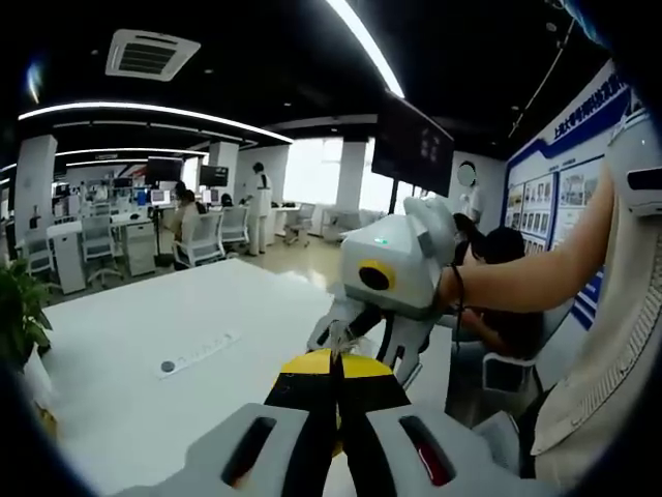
Checking: how far is the spot at (206, 211) from the spot at (308, 85) in centimetres? -> 251 cm
Is the spot at (308, 85) set back farther from the camera than the spot at (206, 211)? -> yes
Is the spot at (446, 155) less than 70 cm from the camera? -> no
Say which is more distant from the camera: the spot at (268, 244) or the spot at (179, 175). -> the spot at (268, 244)
How far is it from the spot at (446, 155) over to the spot at (174, 149) in centimetres? -> 725 cm
